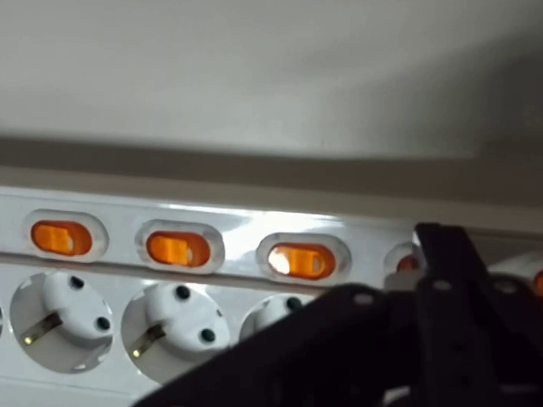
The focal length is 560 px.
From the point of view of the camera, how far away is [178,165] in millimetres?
223

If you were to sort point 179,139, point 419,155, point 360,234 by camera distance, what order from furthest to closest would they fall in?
point 179,139, point 419,155, point 360,234

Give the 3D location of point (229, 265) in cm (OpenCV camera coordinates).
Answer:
(-1.4, 2.1, 19.3)

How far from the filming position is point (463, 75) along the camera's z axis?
0.188 metres

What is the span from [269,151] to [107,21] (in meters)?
0.076

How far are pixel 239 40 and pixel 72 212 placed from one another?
0.083 metres

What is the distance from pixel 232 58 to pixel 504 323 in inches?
5.46

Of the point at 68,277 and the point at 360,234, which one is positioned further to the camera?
the point at 68,277

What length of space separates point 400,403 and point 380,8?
0.462ft

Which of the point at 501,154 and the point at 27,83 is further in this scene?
the point at 27,83

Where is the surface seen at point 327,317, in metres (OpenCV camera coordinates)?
(0.011, 0.023, 0.113)

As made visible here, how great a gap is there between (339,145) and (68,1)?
4.44 inches

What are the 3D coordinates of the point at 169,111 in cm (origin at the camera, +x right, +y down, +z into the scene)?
(-3.8, -3.5, 21.9)

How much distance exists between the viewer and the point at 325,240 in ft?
0.590

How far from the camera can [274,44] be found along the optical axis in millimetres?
202

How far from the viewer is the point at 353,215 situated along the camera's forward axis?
176 mm

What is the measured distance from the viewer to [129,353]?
20.9 cm

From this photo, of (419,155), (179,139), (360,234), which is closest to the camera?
(360,234)

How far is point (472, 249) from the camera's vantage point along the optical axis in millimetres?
145

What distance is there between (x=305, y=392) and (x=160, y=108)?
5.65 inches

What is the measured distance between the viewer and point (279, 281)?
0.190 metres

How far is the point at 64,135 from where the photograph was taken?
232mm
